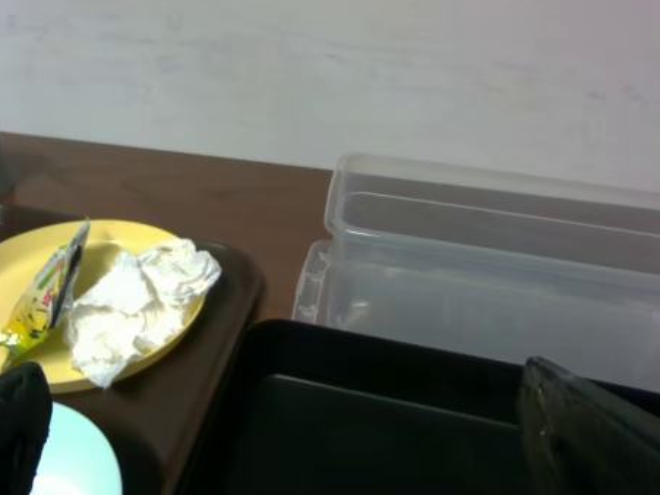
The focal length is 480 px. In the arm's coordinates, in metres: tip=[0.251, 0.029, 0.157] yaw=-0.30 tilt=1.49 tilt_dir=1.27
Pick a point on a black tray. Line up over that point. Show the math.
Black tray: at (354, 413)
Going straight down, the gripper lands: below the image
Error right in the image ≈ 0.058 m
Error up in the image ≈ 0.135 m
Image right, in the arm's axes = (cos(yaw), sin(yaw)) = (cos(-0.30), sin(-0.30)) = (0.955, -0.296)
Image up, in the arm's axes = (-sin(yaw), cos(yaw)) = (0.296, 0.955)
Move = error right × image right + error up × image up = 0.058 × (0.955, -0.296) + 0.135 × (0.296, 0.955) = (0.095, 0.112) m
Goal = tip + move = (0.251, 0.029) + (0.095, 0.112) = (0.346, 0.141) m
Length of the move = √(0.095² + 0.112²) = 0.147 m
Lined up before the move (within 0.02 m)? 0.147 ≥ 0.02, so no
